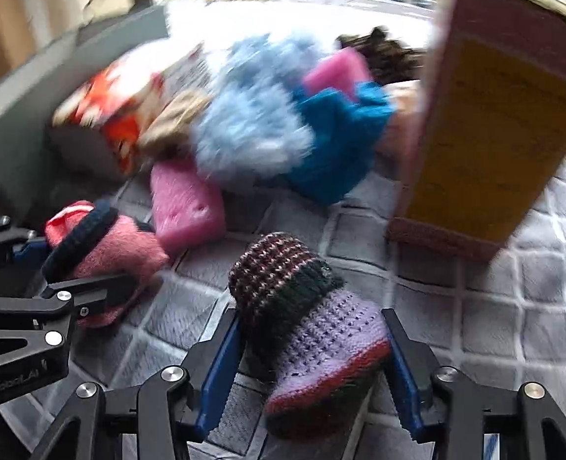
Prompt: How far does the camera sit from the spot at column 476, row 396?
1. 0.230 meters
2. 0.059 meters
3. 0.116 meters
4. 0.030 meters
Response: 2. 0.059 meters

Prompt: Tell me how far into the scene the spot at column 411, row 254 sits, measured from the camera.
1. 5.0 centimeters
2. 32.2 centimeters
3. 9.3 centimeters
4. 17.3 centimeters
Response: 4. 17.3 centimeters

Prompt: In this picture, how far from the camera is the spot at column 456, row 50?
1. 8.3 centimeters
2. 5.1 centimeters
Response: 1. 8.3 centimeters

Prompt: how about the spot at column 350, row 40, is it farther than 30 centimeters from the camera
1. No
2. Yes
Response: 1. No

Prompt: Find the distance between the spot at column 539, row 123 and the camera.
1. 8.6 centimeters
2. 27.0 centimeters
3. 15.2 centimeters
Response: 1. 8.6 centimeters

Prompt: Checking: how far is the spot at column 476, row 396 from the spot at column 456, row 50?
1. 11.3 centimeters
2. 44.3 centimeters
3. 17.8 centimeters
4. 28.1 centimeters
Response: 1. 11.3 centimeters

